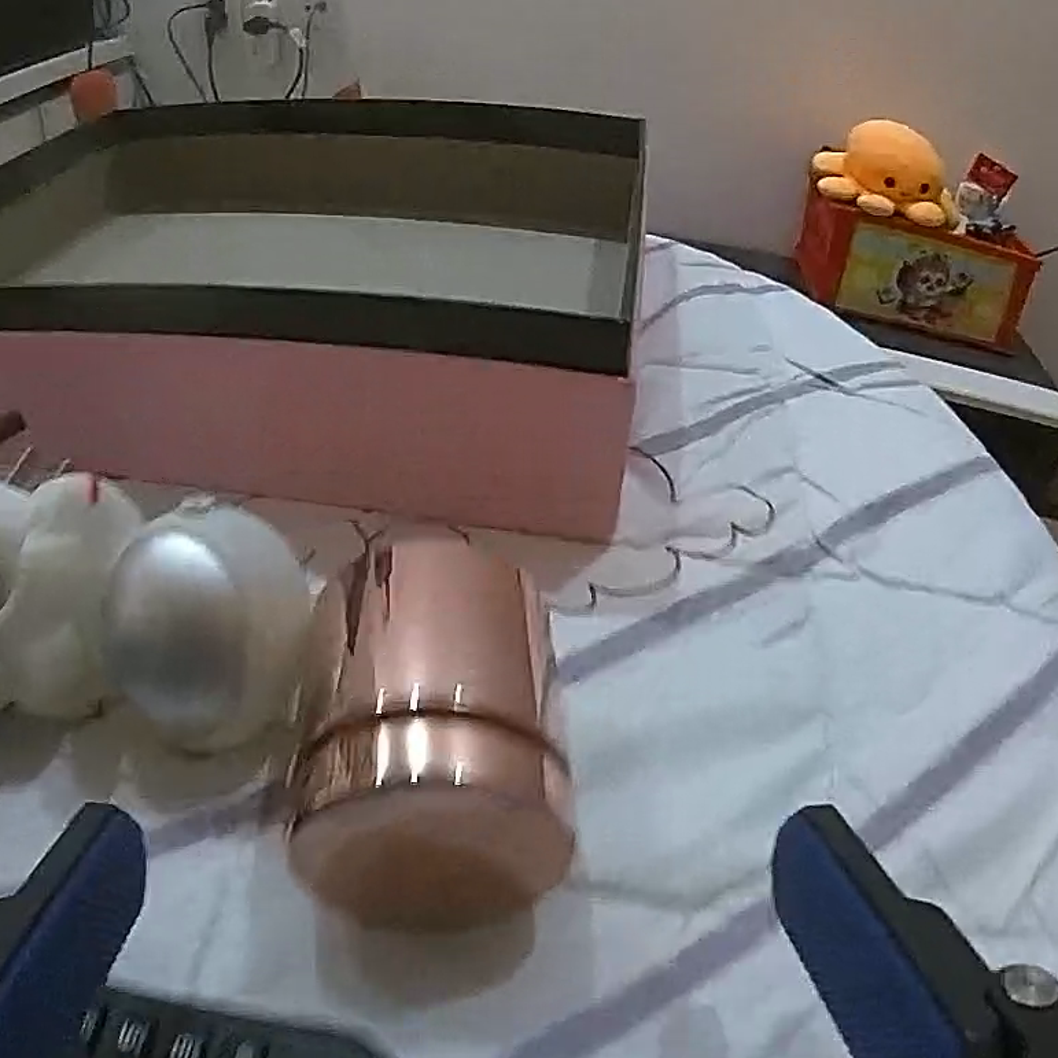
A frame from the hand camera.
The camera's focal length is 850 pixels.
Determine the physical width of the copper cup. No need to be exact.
Approximately 0.04 m
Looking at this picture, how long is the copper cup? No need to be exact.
Approximately 0.07 m
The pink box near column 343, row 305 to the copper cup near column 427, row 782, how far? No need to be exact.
Approximately 0.12 m
